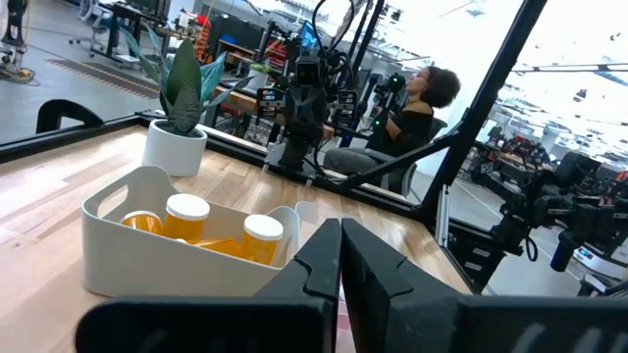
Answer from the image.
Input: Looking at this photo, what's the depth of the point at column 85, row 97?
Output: 3404 millimetres
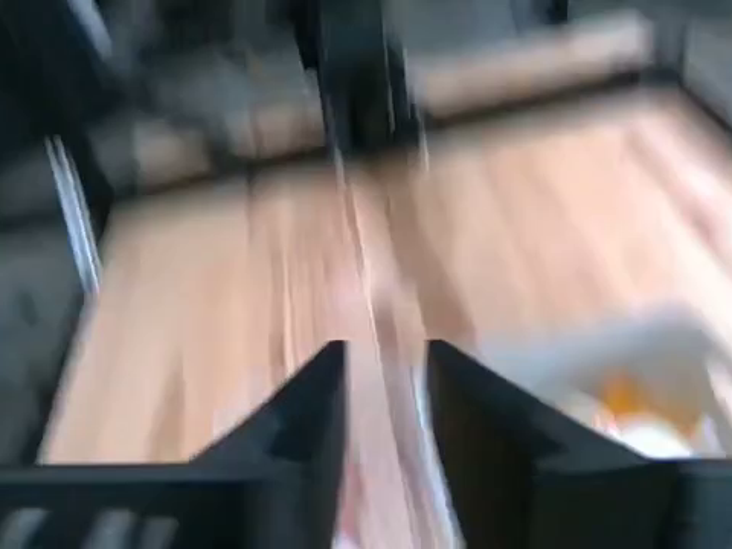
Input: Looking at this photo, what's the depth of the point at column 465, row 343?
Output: 437 millimetres
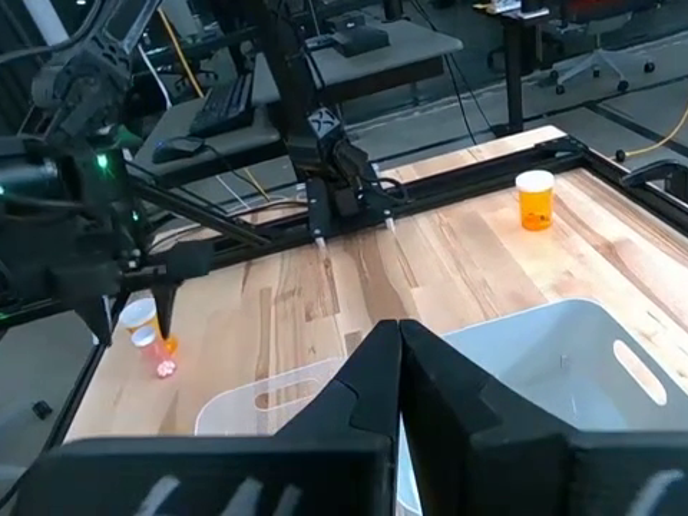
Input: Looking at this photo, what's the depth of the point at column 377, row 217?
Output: 701 millimetres
